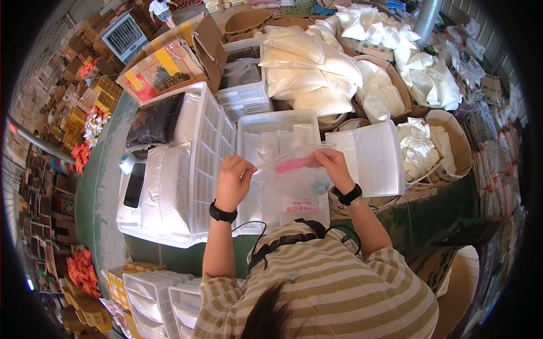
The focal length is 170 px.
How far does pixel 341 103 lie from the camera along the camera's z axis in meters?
0.871

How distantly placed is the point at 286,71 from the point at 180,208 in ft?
2.515

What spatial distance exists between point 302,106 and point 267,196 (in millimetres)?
526

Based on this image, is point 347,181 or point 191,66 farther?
point 191,66

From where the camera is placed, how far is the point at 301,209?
668mm

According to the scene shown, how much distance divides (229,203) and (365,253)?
1.110ft

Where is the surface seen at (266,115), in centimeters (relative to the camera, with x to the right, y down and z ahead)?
(-0.4, -27.5, 89.6)

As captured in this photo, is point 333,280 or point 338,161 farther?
point 338,161

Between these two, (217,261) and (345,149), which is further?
(345,149)

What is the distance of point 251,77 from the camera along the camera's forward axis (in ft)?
2.732

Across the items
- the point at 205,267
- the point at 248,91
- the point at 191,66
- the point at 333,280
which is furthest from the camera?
the point at 248,91

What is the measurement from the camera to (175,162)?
45.2 centimetres

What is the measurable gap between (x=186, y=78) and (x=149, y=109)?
0.749 ft

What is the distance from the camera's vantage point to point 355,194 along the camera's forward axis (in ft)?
1.204

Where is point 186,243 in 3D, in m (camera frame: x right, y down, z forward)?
(-0.233, 0.219, 0.426)

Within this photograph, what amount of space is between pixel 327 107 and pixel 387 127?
351mm

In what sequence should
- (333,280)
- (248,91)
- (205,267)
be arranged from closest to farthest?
(333,280) → (205,267) → (248,91)

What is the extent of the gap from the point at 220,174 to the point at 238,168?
42 millimetres

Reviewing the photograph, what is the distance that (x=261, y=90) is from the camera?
32.72 inches

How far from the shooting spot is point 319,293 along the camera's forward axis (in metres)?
0.171

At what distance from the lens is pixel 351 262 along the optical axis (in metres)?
0.217

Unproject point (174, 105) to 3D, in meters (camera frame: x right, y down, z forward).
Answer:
(-0.332, -0.223, 0.526)

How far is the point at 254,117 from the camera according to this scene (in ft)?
3.000
